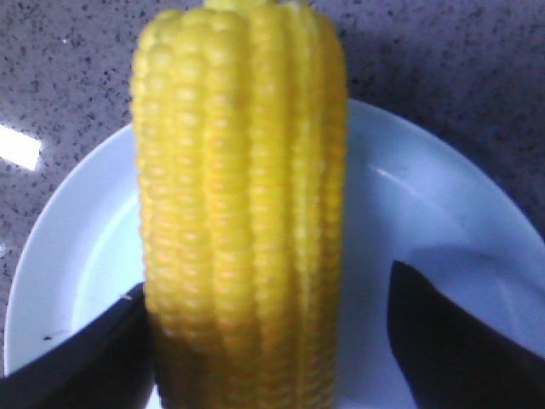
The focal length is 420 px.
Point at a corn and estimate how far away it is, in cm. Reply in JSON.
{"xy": [239, 81], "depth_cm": 8.4}
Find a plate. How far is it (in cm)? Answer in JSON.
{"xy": [424, 209], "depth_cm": 12.9}
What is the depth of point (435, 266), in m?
0.131
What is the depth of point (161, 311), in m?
0.097
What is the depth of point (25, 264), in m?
0.149
